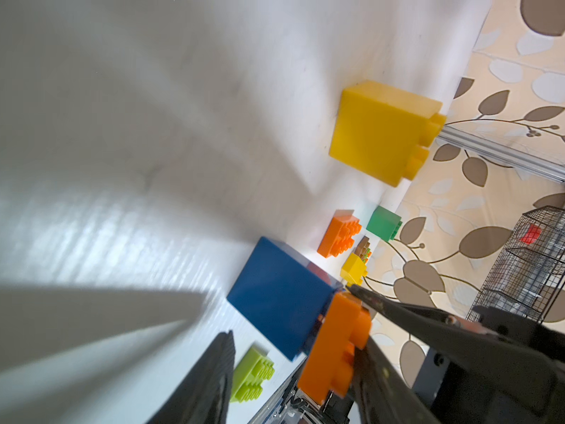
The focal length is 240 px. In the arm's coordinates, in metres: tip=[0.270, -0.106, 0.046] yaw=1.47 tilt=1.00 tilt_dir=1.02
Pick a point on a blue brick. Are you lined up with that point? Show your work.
Blue brick: at (282, 296)
Going straight down, the gripper lands at: (280, 334)
Gap right in the image: about 0.010 m
Gap up in the image: about 0.009 m
Image right, in the arm's axes = (cos(yaw), sin(yaw)) = (cos(1.47), sin(1.47)) = (0.101, 0.995)
Image up, in the arm's axes = (-sin(yaw), cos(yaw)) = (-0.995, 0.101)
Move = gap right * image right + gap up * image up = 0.010 * (0.101, 0.995) + 0.009 * (-0.995, 0.101) = (-0.008, 0.011) m
Target = tip + move = (0.270, -0.106) + (-0.008, 0.011) = (0.262, -0.095) m
Distance to move = sqrt((-0.008)^2 + 0.011^2) = 0.014 m
Lined up (within 0.02 m)? 0.014 < 0.02, so yes
